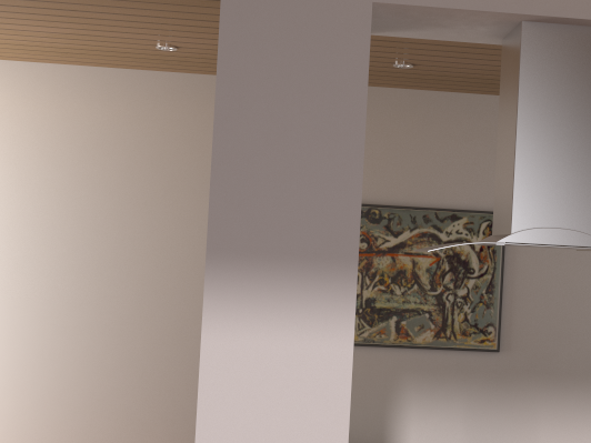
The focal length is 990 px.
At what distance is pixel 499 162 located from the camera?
2899 millimetres

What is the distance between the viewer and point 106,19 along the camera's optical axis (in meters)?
4.35

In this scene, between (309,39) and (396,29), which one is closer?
(309,39)

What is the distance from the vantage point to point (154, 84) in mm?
5568

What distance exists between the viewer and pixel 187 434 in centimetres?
552

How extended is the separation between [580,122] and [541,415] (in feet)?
10.6

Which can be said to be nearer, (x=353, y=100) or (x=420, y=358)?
(x=353, y=100)

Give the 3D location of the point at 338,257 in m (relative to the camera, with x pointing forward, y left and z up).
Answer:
(2.61, -0.11, -0.09)

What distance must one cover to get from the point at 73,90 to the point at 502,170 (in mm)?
3318

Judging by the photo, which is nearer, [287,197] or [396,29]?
[287,197]

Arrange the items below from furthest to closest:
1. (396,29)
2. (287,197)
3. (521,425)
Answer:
(521,425), (396,29), (287,197)

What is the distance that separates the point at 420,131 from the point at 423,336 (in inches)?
46.0

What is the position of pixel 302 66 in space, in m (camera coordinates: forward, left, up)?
(2.63, -0.02, 0.41)

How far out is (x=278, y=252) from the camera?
2613 mm

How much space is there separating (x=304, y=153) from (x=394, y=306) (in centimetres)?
303

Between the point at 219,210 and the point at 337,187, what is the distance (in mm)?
315

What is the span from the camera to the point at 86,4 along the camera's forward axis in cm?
410

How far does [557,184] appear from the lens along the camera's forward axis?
2698mm

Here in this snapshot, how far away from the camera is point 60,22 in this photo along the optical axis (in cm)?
449

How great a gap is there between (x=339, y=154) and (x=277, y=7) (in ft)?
1.39

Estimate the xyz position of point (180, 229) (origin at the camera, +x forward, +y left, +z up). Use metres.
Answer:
(5.55, 0.63, -0.04)

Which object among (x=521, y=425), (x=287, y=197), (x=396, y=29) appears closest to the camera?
(x=287, y=197)

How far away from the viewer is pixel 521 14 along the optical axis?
104 inches
